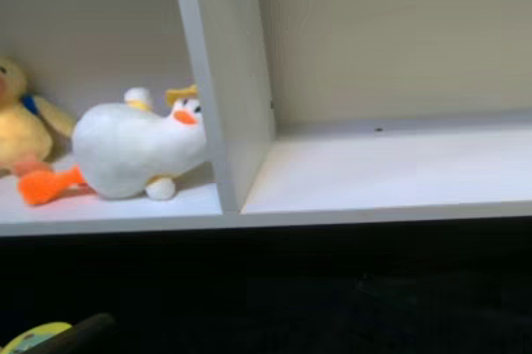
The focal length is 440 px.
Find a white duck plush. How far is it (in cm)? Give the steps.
Position in the image: (138, 149)
Edge pixels: (110, 103), (114, 197)
Size in pixels = √((114 − 110)² + (197 − 103)²) = 94 px
True size ≈ 7.4 cm
Depth = focal length × true size / size in pixels = 440 × 7.4 / 94 = 34.6 cm
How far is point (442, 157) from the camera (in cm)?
37.7
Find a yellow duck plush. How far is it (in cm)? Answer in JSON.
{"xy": [5, 116], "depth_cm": 40.8}
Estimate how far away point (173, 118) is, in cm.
33.3
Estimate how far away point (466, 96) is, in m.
0.454
